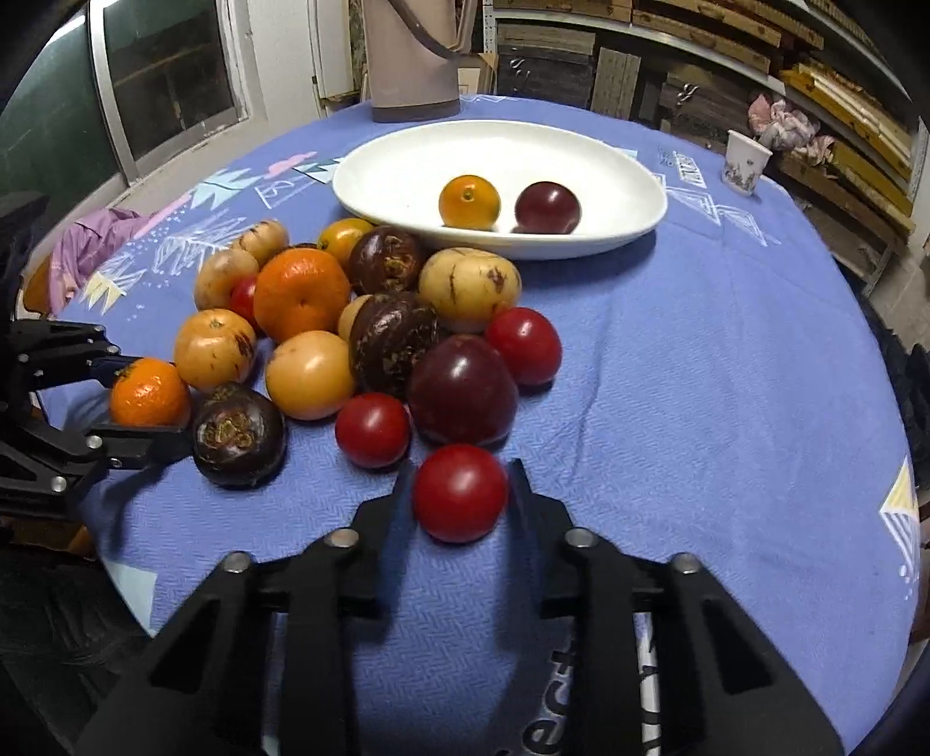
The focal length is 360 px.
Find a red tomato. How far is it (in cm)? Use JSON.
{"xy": [458, 492], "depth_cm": 10.0}
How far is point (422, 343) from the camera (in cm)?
13.0
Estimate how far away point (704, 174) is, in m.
0.35
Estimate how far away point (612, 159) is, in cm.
26.1
